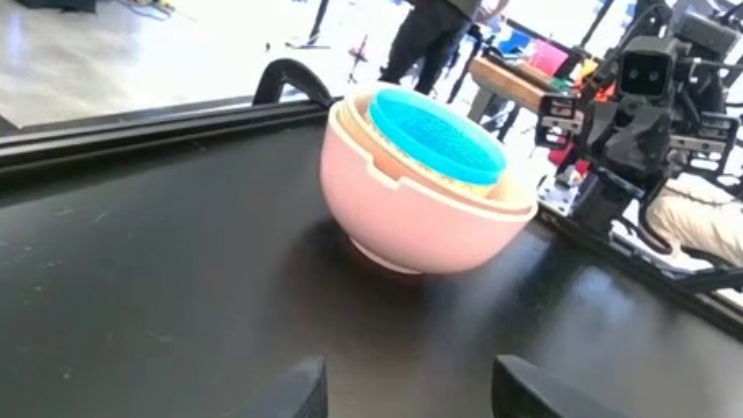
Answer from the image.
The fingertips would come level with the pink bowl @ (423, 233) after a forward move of 28 centimeters.
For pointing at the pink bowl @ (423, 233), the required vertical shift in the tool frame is down.
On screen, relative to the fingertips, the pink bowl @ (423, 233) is higher.
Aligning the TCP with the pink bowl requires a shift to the right.
